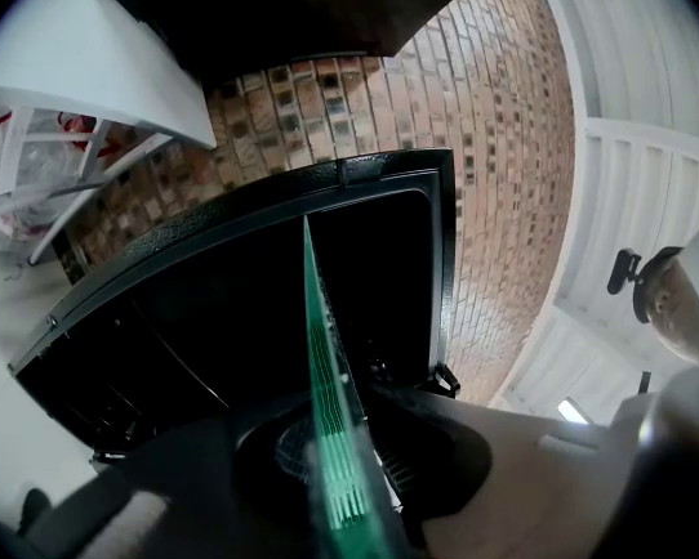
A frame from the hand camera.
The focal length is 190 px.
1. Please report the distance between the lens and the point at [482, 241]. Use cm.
70.6 centimetres
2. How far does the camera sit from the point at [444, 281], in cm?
21.3 centimetres
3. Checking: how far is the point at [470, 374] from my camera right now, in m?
1.252 metres
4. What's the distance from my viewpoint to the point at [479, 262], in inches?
29.6 inches
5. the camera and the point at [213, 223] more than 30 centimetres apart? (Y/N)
N
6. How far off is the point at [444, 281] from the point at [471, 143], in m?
0.625 metres
